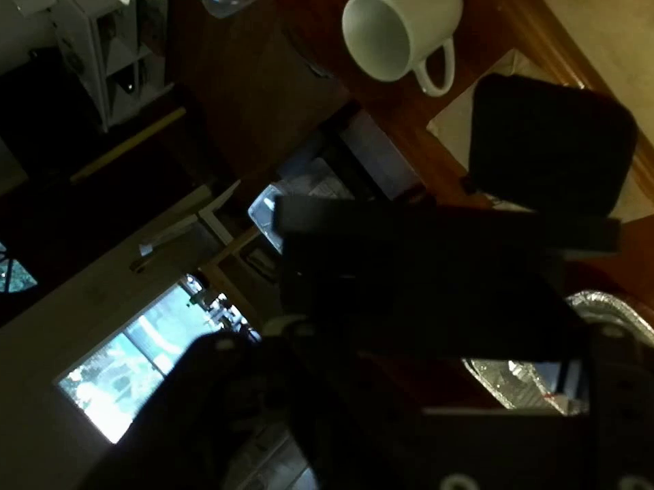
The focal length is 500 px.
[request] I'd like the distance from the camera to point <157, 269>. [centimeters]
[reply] Close to 403.6 cm.
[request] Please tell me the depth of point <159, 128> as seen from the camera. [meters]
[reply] Somewhere near 3.684 m.
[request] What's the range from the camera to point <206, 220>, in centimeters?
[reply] About 382.6 cm from the camera.
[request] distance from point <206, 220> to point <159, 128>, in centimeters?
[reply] Approximately 74.5 cm.
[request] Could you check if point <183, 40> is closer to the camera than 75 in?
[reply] Nope.
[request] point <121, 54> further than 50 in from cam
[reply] Yep.
